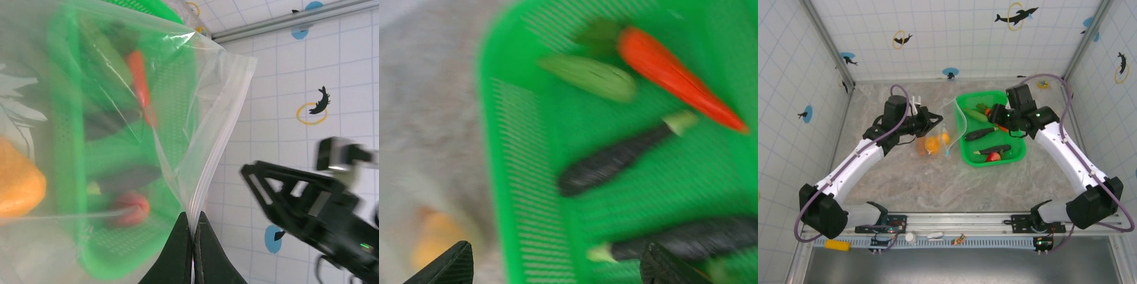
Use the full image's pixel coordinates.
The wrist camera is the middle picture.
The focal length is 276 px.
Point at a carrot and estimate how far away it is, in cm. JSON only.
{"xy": [674, 70], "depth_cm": 27.0}
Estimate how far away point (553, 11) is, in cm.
28.8
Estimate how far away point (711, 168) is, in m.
0.271
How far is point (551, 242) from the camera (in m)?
0.302
